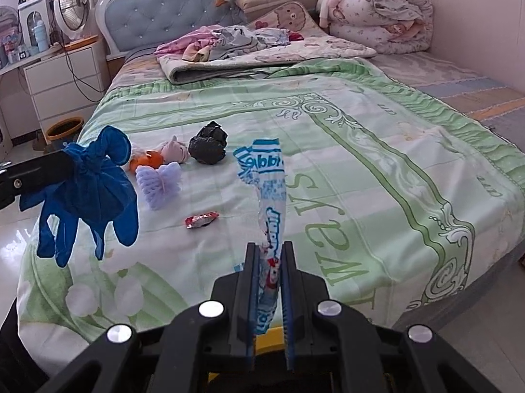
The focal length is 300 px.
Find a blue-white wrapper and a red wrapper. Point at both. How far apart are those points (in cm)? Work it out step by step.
Blue-white wrapper: at (271, 186), depth ≈ 10.5 cm
Red wrapper: at (196, 220), depth ≈ 38.7 cm
Offset across the image ≈ 11.4 cm
Depth offset = 38.7 - 10.5 = 28.2 cm
Straight-line distance = √(offset across the image² + depth offset²) = √(11.4² + 28.2²) = 30.4 cm
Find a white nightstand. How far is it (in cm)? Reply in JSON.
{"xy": [60, 97], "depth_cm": 167.1}
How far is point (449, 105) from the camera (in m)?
0.809
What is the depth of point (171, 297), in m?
0.313
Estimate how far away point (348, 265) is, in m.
0.350
